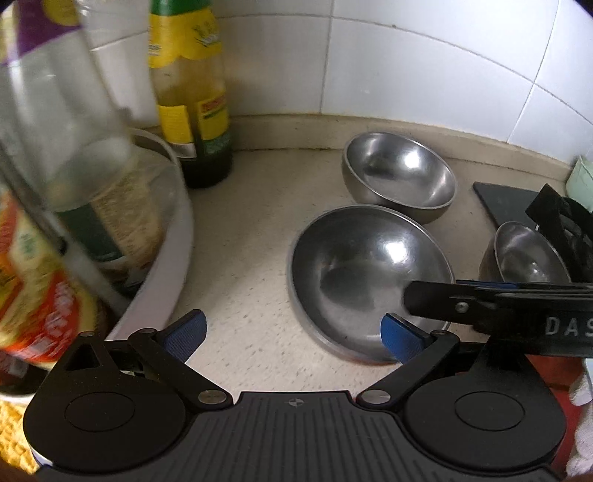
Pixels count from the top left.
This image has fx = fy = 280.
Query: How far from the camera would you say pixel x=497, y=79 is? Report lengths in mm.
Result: 245
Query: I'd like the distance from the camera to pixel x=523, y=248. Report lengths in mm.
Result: 194
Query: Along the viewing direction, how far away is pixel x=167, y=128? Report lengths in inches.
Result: 8.3
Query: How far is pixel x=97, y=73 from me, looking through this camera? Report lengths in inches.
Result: 3.2
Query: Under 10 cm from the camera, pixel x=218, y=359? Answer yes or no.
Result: no
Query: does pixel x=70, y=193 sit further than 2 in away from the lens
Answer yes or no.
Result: yes
